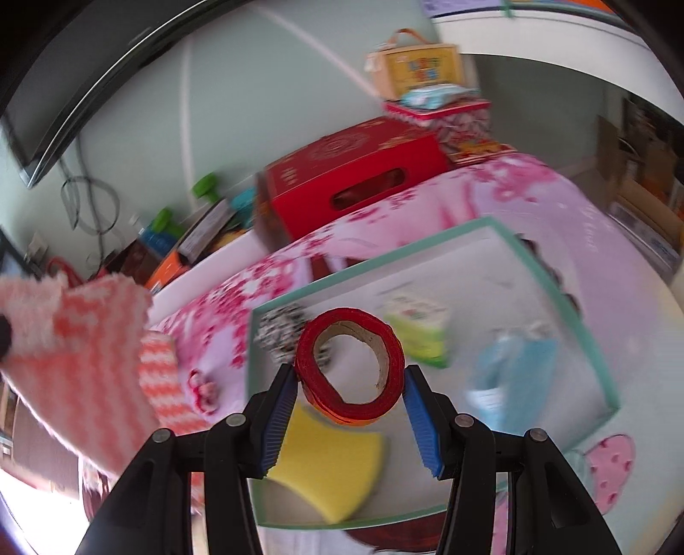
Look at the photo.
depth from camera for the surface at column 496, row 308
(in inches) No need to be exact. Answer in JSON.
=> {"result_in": 8}
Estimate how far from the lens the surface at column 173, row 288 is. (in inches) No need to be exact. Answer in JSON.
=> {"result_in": 16}
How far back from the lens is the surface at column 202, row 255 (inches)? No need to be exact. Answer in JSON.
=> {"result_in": 16}
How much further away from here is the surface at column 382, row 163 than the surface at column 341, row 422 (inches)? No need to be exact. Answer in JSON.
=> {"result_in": 12}
